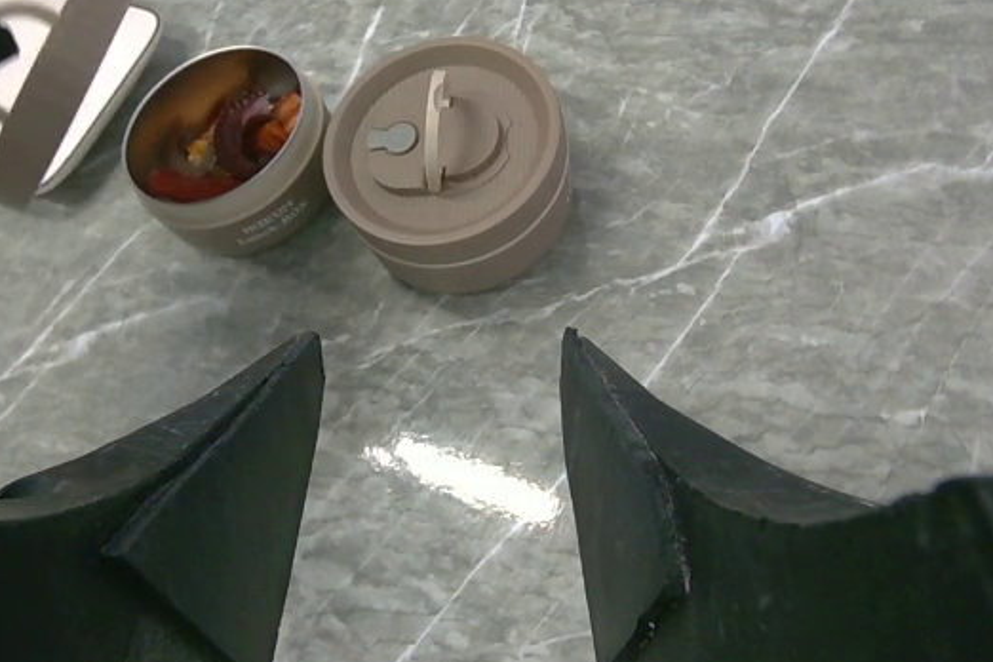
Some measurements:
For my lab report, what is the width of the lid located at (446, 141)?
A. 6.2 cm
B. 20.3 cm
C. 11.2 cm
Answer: C. 11.2 cm
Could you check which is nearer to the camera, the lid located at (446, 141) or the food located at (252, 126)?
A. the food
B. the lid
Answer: B. the lid
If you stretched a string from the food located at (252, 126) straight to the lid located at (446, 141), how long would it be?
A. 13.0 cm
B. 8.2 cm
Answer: A. 13.0 cm
